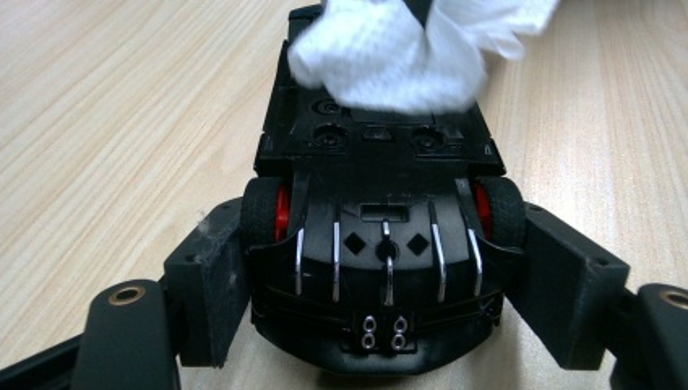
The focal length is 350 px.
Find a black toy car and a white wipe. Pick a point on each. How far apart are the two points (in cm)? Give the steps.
Black toy car: at (383, 212), depth ≈ 7.3 cm
White wipe: at (388, 65), depth ≈ 9.3 cm
Gap in the image plane ≈ 3.8 cm
Depth gap = 9.3 - 7.3 = 2.0 cm
Distance = √(gap in the image plane² + depth gap²) = √(3.8² + 2.0²) = 4.3 cm
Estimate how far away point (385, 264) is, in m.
0.068
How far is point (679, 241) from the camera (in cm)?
10.9
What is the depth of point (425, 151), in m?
0.085
